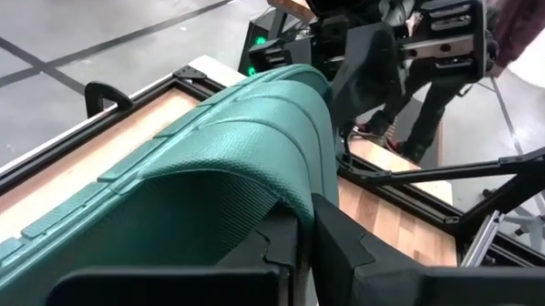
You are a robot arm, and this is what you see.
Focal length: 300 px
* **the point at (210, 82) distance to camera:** 75 cm
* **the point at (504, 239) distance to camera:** 64 cm
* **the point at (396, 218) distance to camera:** 62 cm
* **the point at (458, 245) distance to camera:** 62 cm
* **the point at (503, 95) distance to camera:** 423 cm
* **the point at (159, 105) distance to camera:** 66 cm
